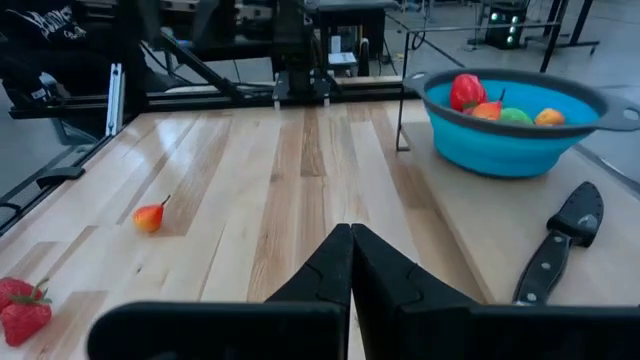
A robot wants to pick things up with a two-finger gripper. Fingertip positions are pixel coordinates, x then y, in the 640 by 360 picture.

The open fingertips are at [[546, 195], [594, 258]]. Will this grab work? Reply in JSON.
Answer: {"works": false, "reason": "blocked"}

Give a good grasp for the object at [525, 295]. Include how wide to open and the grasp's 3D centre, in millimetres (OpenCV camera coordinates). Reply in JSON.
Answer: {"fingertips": [[519, 227], [602, 264]], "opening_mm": 63, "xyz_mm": [204, 54, 278]}

